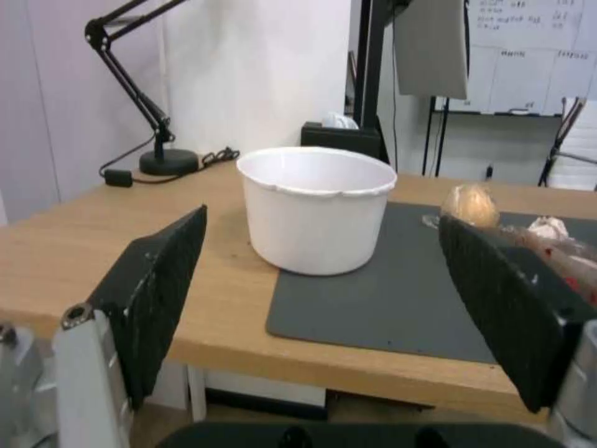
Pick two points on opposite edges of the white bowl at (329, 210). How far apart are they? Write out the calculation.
Physical size ≈ 18.4 cm
Edges: (247, 210), (384, 210)
Apparent size = 384 - 247 = 137 px
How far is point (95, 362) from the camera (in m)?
0.065
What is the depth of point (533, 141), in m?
2.803
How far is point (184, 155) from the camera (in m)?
0.792
